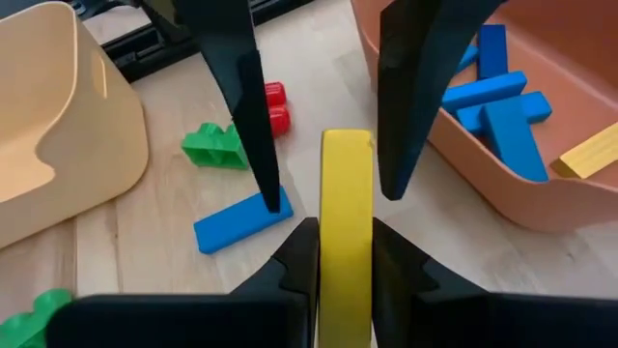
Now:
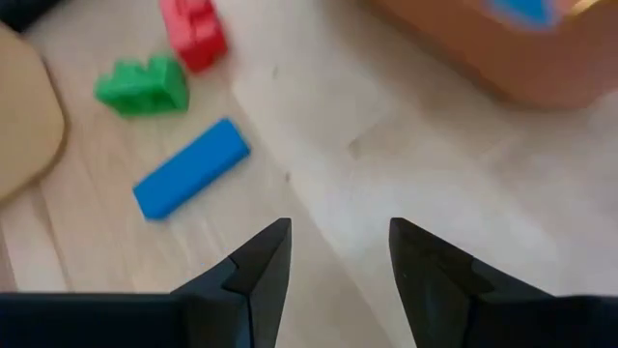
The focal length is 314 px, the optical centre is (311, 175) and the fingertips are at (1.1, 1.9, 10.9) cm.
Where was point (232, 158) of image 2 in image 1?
[279, 216]
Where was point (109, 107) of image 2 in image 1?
[188, 155]
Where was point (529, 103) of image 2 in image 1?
[520, 224]
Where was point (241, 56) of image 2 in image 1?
[299, 137]
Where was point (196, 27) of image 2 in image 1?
[269, 109]
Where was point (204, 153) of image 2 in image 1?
[257, 208]
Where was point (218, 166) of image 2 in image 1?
[268, 220]
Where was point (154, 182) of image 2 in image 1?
[213, 222]
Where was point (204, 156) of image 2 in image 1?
[257, 210]
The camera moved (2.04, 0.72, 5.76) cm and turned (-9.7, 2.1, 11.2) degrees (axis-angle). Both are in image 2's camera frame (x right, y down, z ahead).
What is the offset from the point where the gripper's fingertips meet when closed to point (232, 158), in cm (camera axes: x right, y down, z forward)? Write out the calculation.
In image 1: (279, 216)
Lens distortion: small
Corrected for the turn = (279, 216) rotated by (9.7, -2.1, -11.2) degrees = (271, 170)
Parallax in x = 271 − 232 = 39 px
Pixels from centre = 271 − 311 = -40 px
Depth = (focal length × move right − pixels from centre × move ahead) ÷ parallax = (314 × 2.04 − (-40) × 5.76) ÷ 39 = (640.56 − (-230.4)) ÷ 39 = 870.96 ÷ 39 = 22.3 cm
Right of the camera = (x − centre x) × depth ÷ focal length = (232 − 311) × 22.3 ÷ 314 = -5.6 cm
Down from the camera = (y − centre y) × depth ÷ focal length = (158 − 175) × 22.3 ÷ 314 = -1.2 cm
From the fingertips = (right, down, depth) − fingertips = (-5.6, -1.2, 22.3) − (1.1, 1.9, 10.9) = (-6.7, -3.1, 11.4) cm
Would closing now pinch that exact spot? no
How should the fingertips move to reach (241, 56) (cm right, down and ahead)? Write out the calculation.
In image 1: (299, 137)
Lens distortion: small
Corrected for the turn = (299, 137) rotated by (9.7, -2.1, -11.2) degrees = (274, 86)
Parallax in x = 274 − 241 = 33 px
Pixels from centre = 274 − 311 = -37 px
Depth = (focal length × move right − pixels from centre × move ahead) ÷ parallax = (314 × 2.04 − (-37) × 5.76) ÷ 33 = (640.56 − (-213.12)) ÷ 33 = 853.68 ÷ 33 = 25.9 cm
Right of the camera = (x − centre x) × depth ÷ focal length = (241 − 311) × 25.9 ÷ 314 = -5.8 cm
Down from the camera = (y − centre y) × depth ÷ focal length = (56 − 175) × 25.9 ÷ 314 = -9.8 cm
From the fingertips = (right, down, depth) − fingertips = (-5.8, -9.8, 25.9) − (1.1, 1.9, 10.9) = (-6.9, -11.7, 15.0) cm
Would closing now pinch that exact spot? no
